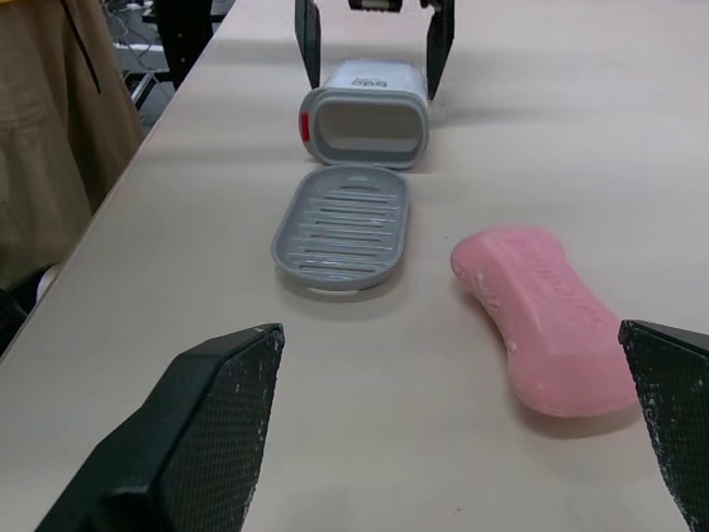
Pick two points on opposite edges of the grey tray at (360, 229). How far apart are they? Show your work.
Actual size ≈ 5.8 cm
Endpoints: (282, 221), (405, 234)
Size in pixels = √((405 − 282)² + (234 − 221)²) = 124 px
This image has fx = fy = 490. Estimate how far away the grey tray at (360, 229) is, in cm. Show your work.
Distance = focal length × actual size ÷ size in pixels = 490 × 5.8 ÷ 124 = 22.9 cm
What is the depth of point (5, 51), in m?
0.514
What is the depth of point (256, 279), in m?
0.213
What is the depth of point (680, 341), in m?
0.082
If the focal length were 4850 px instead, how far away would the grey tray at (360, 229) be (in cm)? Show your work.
Distance = focal length × actual size ÷ size in pixels = 4850 × 5.8 ÷ 124 = 226.9 cm
